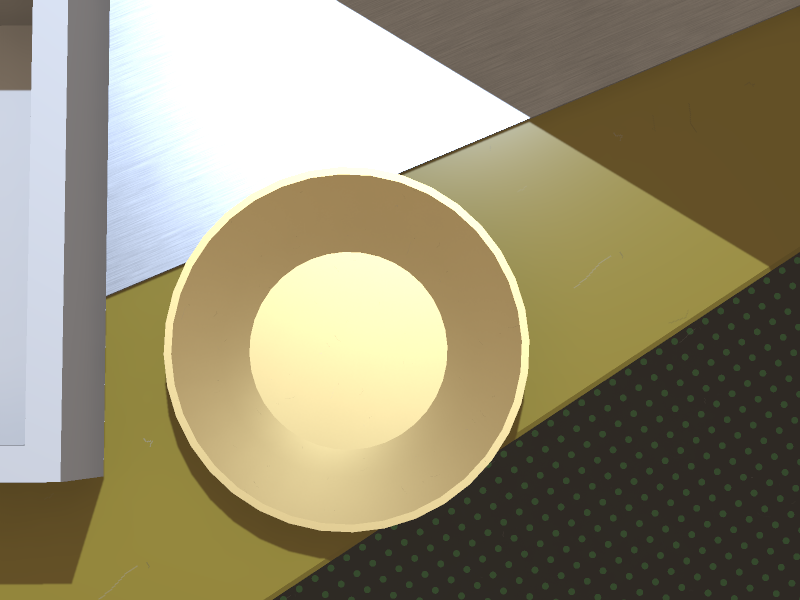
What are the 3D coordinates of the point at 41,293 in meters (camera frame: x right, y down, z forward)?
(-0.130, -0.002, 0.535)

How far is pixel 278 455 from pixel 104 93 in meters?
0.165

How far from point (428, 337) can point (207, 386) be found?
9.2 centimetres

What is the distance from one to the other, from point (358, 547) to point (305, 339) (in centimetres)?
75.6

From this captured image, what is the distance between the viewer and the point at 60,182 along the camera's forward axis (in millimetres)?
539

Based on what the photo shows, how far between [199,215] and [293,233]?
0.136 feet

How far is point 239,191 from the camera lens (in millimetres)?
614

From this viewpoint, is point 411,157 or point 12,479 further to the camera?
point 411,157

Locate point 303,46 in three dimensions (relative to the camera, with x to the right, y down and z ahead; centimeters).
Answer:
(-4.0, -10.6, 61.9)

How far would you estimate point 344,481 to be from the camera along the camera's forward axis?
0.594 meters

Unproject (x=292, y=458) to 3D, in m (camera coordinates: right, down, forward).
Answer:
(-0.043, 0.064, 0.598)

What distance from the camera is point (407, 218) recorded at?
1.969 feet

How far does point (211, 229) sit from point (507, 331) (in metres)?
0.125

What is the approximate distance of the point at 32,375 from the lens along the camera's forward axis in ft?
1.746

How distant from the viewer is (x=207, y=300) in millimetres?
596

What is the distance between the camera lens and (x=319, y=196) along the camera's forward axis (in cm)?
59.8

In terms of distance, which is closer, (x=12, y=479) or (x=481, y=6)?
(x=12, y=479)

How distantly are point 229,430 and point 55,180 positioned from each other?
124 millimetres

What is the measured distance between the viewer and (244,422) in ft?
1.962

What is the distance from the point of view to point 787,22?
0.622 metres
